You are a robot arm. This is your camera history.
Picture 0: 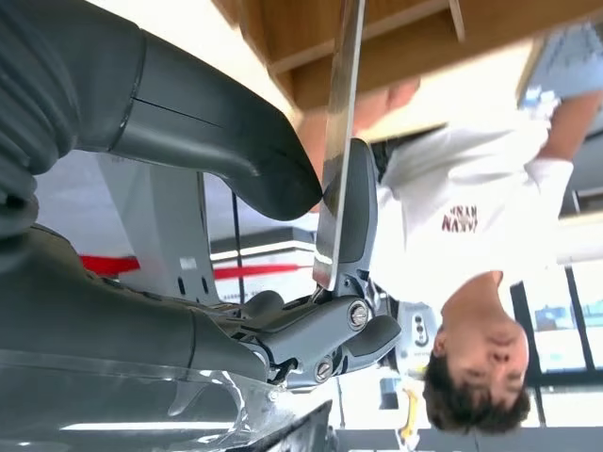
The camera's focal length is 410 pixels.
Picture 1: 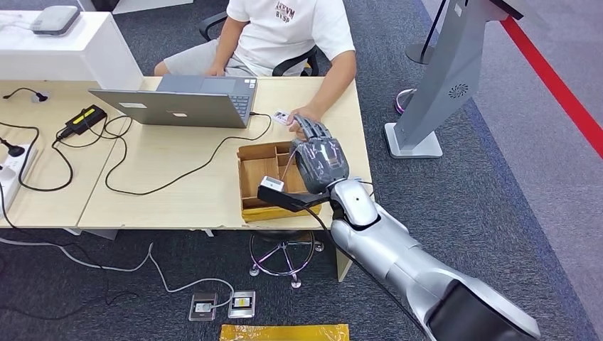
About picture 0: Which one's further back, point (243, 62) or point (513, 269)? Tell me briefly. Farther: point (513, 269)
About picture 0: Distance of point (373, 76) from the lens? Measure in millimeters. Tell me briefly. 236 millimetres from the camera.
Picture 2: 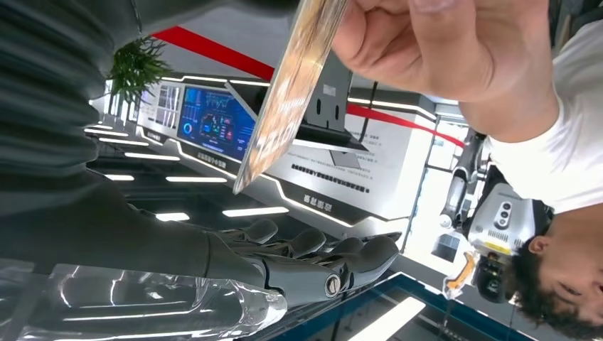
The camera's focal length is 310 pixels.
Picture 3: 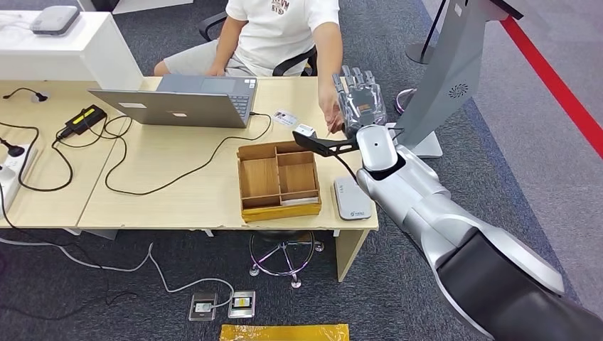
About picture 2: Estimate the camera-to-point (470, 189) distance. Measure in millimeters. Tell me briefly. Close to 1784 millimetres.
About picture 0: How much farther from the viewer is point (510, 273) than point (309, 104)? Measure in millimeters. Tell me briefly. My estimate is 663 millimetres.
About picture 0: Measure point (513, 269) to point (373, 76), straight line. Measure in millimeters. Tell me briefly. approx 827 millimetres
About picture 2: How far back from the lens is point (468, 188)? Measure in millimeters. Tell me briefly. 1757 millimetres, roughly.
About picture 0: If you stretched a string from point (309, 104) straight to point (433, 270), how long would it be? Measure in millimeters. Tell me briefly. I get 731 millimetres.
